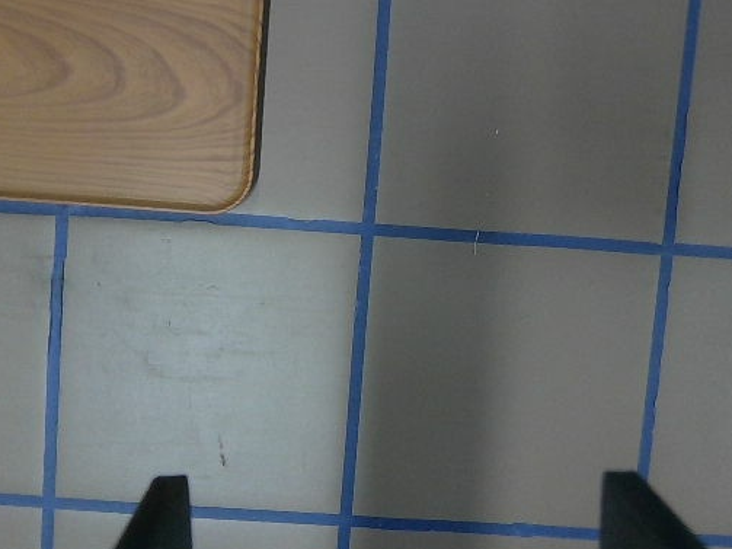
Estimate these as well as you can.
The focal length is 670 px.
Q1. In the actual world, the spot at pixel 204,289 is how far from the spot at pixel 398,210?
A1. That's roughly 16.7 centimeters.

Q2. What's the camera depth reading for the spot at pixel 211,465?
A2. Approximately 55.1 centimeters.

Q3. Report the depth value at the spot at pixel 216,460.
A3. Depth: 55.1 centimeters.

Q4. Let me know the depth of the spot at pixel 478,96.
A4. Looks like 52.9 centimeters.

